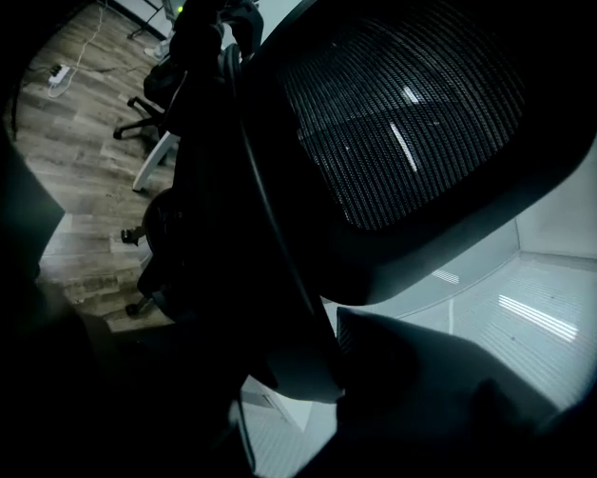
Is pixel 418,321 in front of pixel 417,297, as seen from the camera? yep
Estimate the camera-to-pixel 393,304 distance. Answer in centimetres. 69.7
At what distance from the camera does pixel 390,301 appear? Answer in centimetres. 70.2
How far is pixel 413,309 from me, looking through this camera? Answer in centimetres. 65.5
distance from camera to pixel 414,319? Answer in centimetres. 59.7
